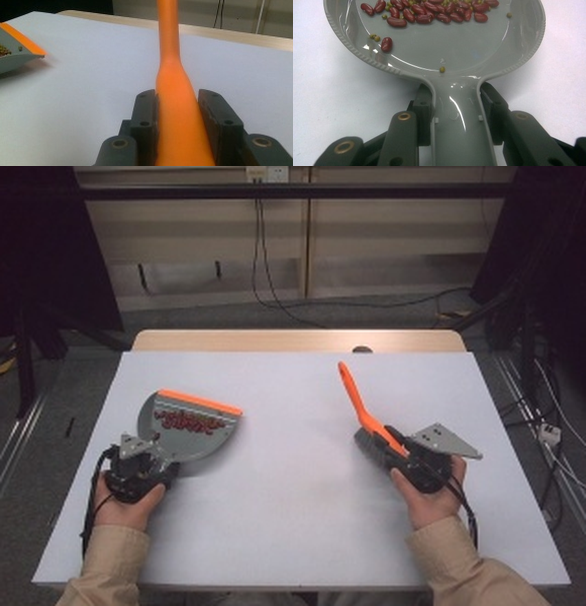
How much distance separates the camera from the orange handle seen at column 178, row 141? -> 8cm
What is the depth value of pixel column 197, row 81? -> 26cm
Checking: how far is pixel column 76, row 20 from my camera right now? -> 50cm
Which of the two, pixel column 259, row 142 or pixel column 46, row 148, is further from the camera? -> pixel column 46, row 148
